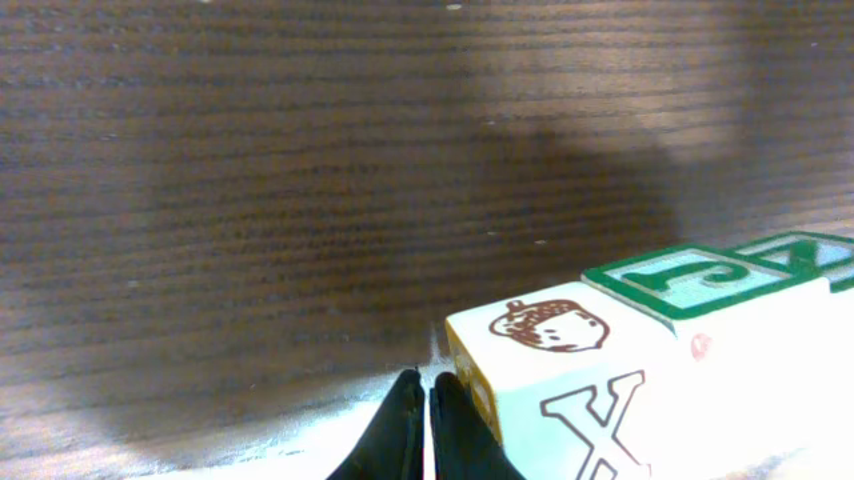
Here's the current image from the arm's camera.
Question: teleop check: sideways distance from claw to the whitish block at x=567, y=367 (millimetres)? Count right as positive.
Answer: 23

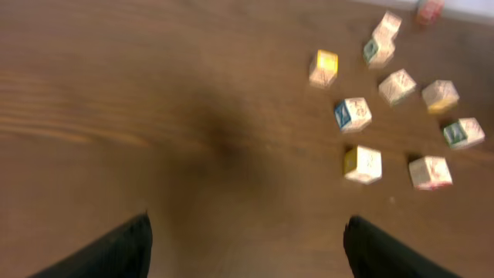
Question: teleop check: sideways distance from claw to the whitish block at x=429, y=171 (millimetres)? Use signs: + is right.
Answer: 217

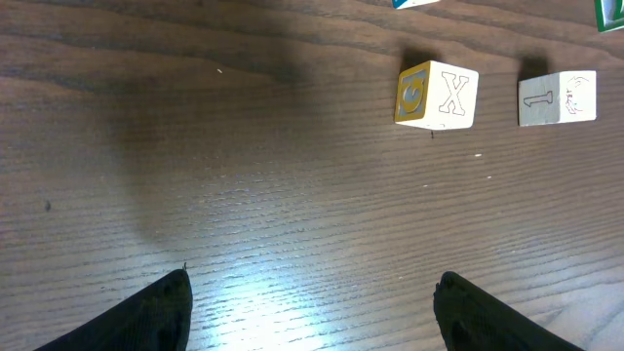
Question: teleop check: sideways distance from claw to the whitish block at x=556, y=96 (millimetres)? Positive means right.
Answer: 146

